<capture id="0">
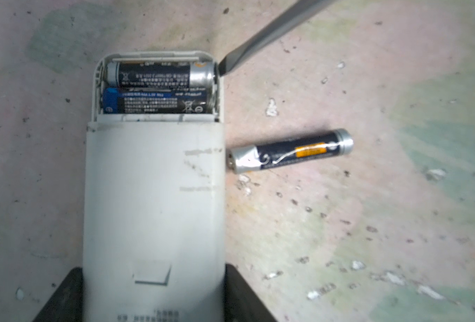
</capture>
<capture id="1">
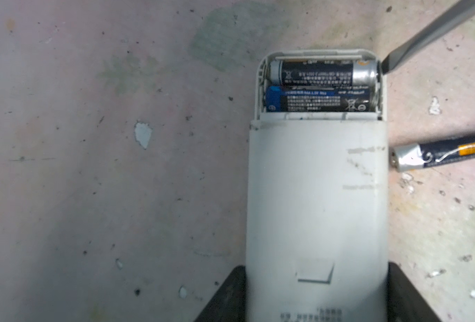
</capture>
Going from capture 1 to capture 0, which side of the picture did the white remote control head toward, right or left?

left

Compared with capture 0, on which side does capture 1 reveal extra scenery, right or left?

left

